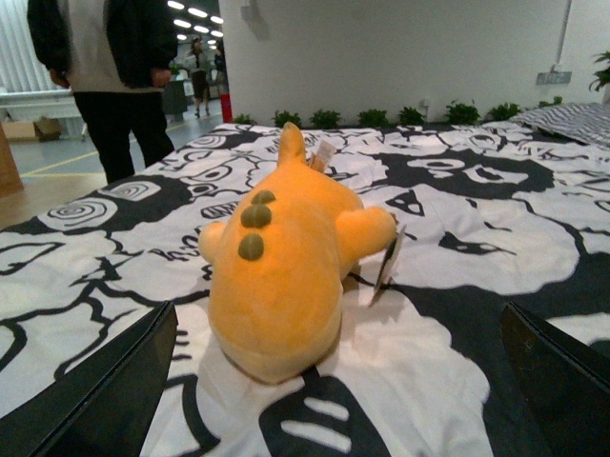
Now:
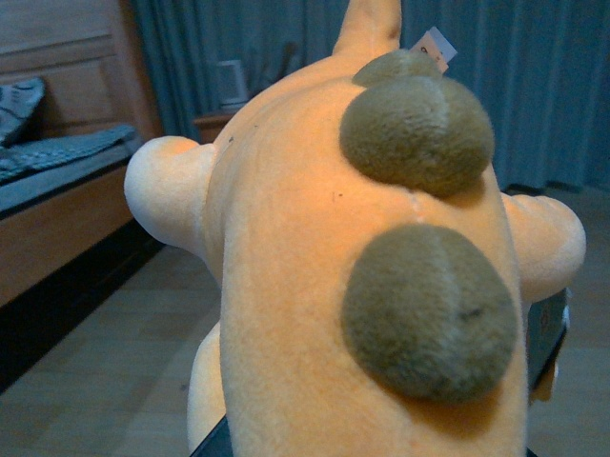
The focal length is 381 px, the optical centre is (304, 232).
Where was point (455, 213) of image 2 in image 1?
moved
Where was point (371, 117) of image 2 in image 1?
moved
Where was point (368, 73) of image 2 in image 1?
moved
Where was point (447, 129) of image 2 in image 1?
moved
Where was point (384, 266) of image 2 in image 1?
moved
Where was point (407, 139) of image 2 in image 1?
moved
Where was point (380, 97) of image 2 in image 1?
moved
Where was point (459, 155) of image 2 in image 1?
moved
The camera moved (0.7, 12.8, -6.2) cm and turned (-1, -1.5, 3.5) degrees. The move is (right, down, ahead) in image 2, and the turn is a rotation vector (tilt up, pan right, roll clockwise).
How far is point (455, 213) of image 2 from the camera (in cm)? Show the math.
Same point in image 1: it moved, so can't triangulate
Estimated depth ~ 6.0 cm
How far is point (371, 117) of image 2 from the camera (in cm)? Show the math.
Same point in image 1: it moved, so can't triangulate
Estimated depth ~ 6.1 cm
